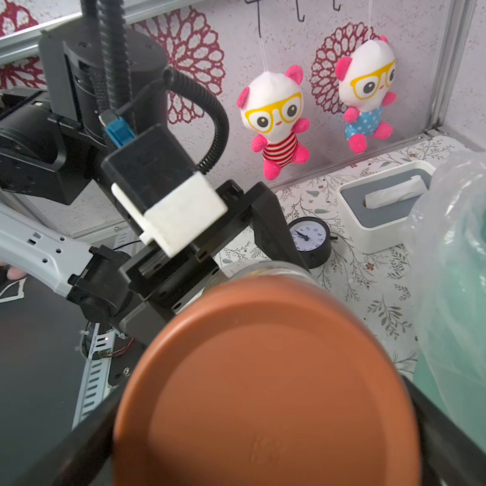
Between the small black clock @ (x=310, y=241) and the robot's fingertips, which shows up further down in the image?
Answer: The robot's fingertips
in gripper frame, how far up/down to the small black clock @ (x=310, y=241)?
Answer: 135 mm down
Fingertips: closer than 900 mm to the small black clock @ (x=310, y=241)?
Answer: Yep
